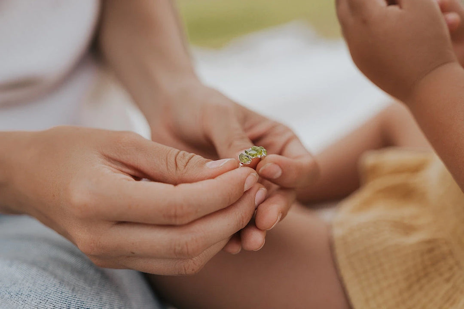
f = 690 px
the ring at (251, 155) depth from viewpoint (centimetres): 32.7
